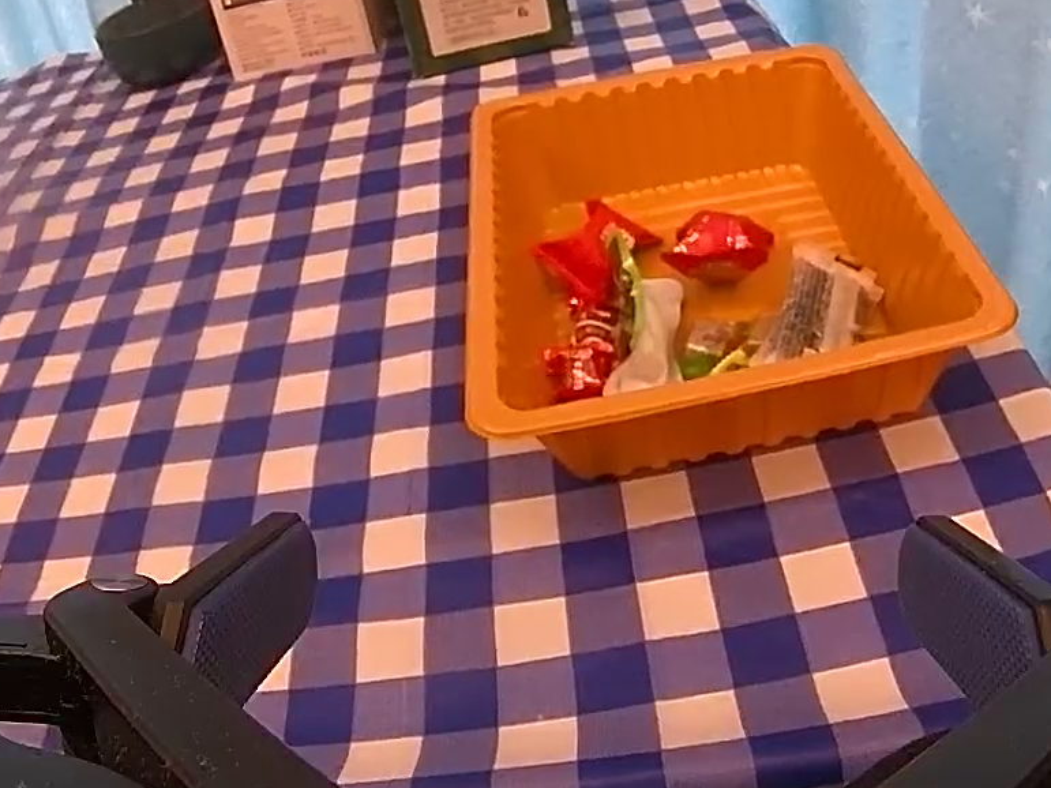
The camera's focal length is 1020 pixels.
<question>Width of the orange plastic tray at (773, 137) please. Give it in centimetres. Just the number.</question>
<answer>21.7</answer>
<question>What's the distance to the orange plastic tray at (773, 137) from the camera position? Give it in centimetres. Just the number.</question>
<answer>59.5</answer>
